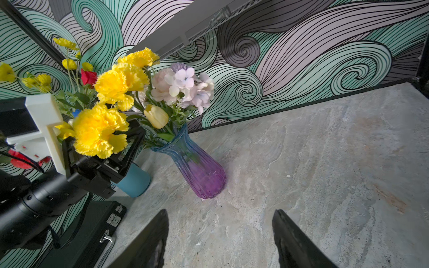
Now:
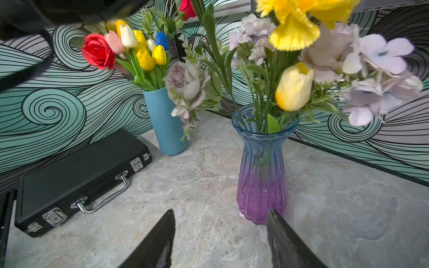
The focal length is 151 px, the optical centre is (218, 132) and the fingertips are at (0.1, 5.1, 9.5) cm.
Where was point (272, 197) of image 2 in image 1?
[215, 173]
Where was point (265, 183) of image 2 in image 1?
[206, 167]
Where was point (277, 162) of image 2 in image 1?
[198, 151]
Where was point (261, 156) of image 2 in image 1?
[185, 154]
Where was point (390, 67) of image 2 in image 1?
[189, 84]
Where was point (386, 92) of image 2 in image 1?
[198, 94]
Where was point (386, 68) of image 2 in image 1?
[187, 86]
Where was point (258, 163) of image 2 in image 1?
[183, 160]
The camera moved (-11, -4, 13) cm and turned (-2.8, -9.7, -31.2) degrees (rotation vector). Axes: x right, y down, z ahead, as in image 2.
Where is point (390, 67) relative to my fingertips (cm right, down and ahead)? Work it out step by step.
Match in image 1: (189, 84)
Lens distortion: small
With the camera's turn undone = (189, 84) rotated by (2.8, 9.7, 31.2) degrees = (245, 75)
Parallax in x = 245 − 390 = -145 px
Pixels from centre = 245 − 218 = 27 px
Depth = (focal length × move right − pixels from centre × move ahead) ÷ parallax = (151 × (-11) − 27 × 13) ÷ (-145) = (-1661 − 351) ÷ (-145) = -2012 ÷ (-145) = 13.9 cm
Right of the camera ≈ 16.0 cm
Down from the camera ≈ -5.6 cm
From the fingertips = (right, down, depth) − fingertips = (16.0, -5.6, 13.9) − (0.1, 5.1, 9.5) = (15.9, -10.7, 4.4) cm
Would the fingertips close on that exact spot? no
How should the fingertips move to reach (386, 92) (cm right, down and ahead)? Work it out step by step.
Match in image 1: (198, 94)
Lens distortion: small
With the camera's turn undone = (198, 94) rotated by (2.8, 9.7, 31.2) degrees = (247, 88)
Parallax in x = 247 − 386 = -139 px
Pixels from centre = 247 − 218 = 29 px
Depth = (focal length × move right − pixels from centre × move ahead) ÷ parallax = (151 × (-11) − 29 × 13) ÷ (-139) = (-1661 − 377) ÷ (-139) = -2038 ÷ (-139) = 14.7 cm
Right of the camera ≈ 16.5 cm
Down from the camera ≈ -3.6 cm
From the fingertips = (right, down, depth) − fingertips = (16.5, -3.6, 14.7) − (0.1, 5.1, 9.5) = (16.4, -8.7, 5.2) cm
Would the fingertips close on that exact spot? no
